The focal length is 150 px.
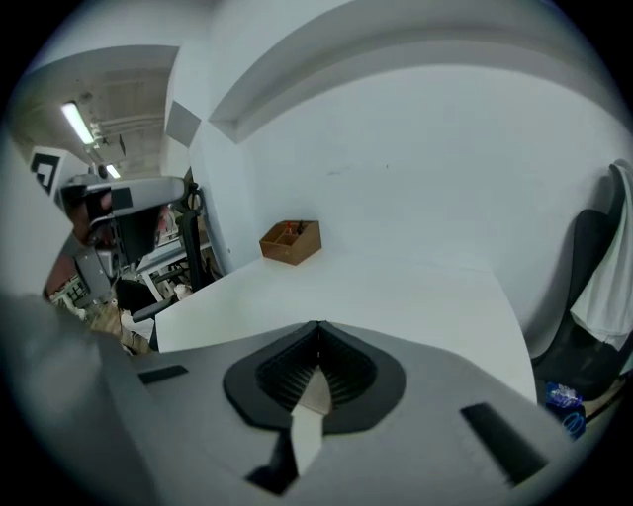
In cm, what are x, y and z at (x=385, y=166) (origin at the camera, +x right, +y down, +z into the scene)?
(19.1, -23.7, 37.1)

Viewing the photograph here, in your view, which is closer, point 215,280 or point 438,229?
point 438,229

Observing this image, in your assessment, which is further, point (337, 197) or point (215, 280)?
point (215, 280)

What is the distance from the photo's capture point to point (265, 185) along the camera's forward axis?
676mm

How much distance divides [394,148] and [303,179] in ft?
1.105

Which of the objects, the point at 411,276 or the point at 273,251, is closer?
the point at 411,276

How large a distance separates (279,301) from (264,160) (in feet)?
2.062

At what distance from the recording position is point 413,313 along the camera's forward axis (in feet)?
0.884

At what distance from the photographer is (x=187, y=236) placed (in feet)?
2.009

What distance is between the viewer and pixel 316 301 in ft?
1.130

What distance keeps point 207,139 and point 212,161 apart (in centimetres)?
12.5

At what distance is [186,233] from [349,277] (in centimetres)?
79.6

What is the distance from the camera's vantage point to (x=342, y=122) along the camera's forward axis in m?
0.377

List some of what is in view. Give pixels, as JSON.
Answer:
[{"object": "box", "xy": [292, 240]}]

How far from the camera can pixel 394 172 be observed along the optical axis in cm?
36.4

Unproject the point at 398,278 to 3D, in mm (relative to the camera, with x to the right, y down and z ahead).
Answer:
(223, 80, 383)

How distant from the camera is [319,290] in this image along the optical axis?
0.381m

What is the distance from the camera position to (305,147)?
19.05 inches
